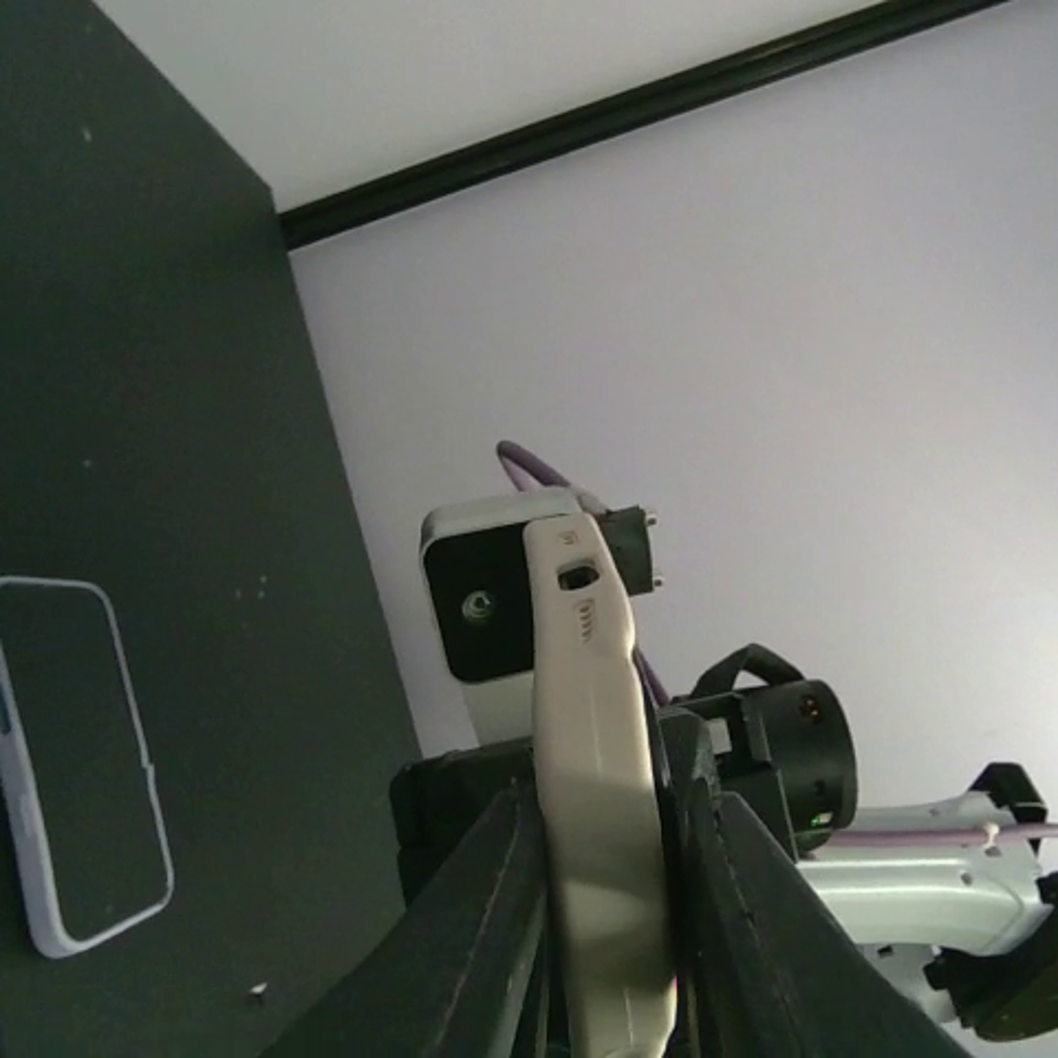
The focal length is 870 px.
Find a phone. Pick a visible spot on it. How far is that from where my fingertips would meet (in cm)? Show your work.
Where the fingertips would meet: pixel (615, 836), depth ≈ 9.6 cm
Phone: pixel (42, 638), depth ≈ 35.9 cm
Forward = object depth − fingertip depth = 35.9 − 9.6 = 26.3 cm
Right of the fingertips ≈ -23.8 cm
Down from the fingertips ≈ 0.9 cm
Total distance = √(forward² + right² + down²) = √(26.3² + (-23.8)² + 0.9²) = 35.5 cm
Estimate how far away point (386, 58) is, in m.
0.771
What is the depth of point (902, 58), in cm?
89.9
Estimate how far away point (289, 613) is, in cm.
61.5
